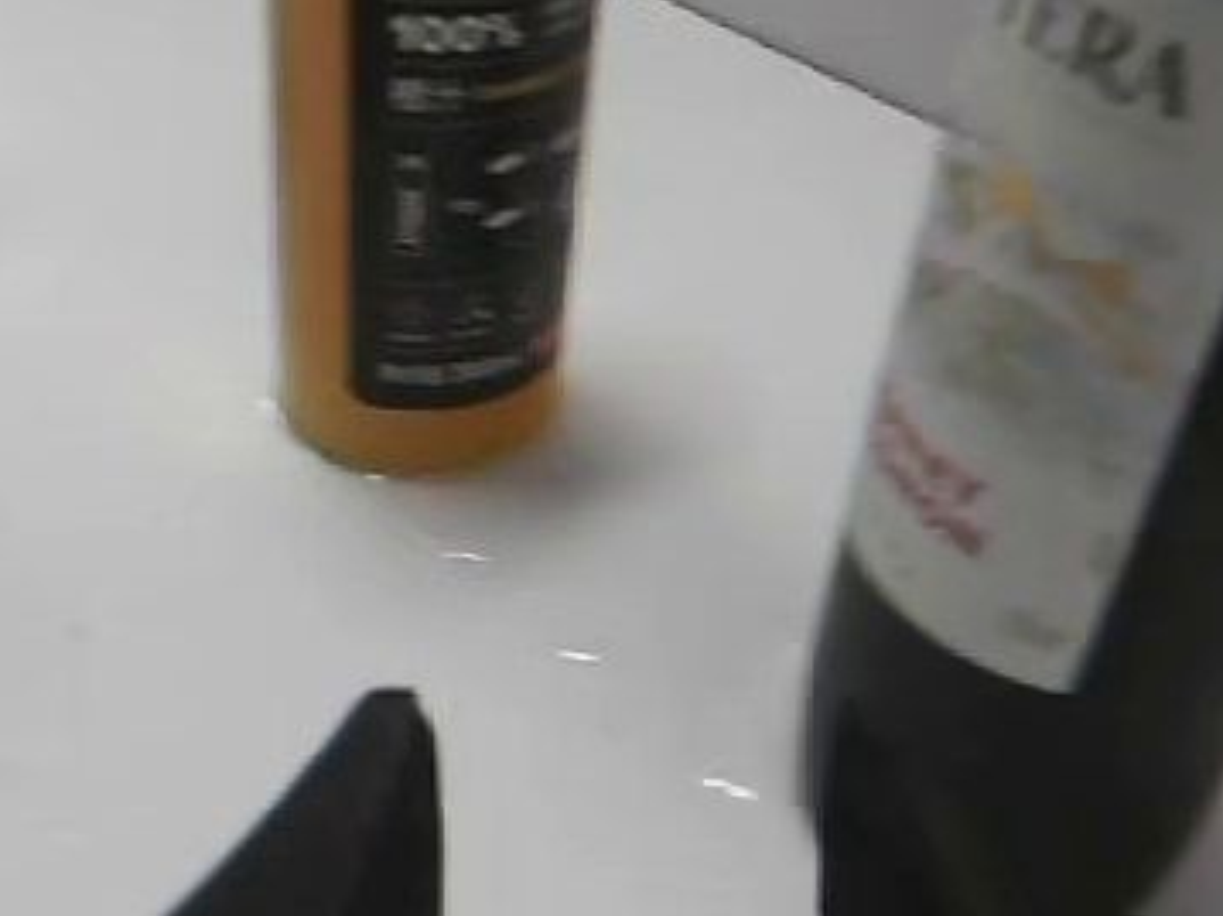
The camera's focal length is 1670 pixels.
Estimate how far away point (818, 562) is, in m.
0.278
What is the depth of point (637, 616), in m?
0.265
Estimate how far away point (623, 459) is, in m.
0.294
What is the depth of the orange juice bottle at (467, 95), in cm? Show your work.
True size ≈ 4.6 cm
Endpoints: (275, 95), (585, 95)
Size in the image = 585 − 275 = 310 px
Depth = focal length × true size / size in the image = 1670 × 4.6 / 310 = 24.8 cm
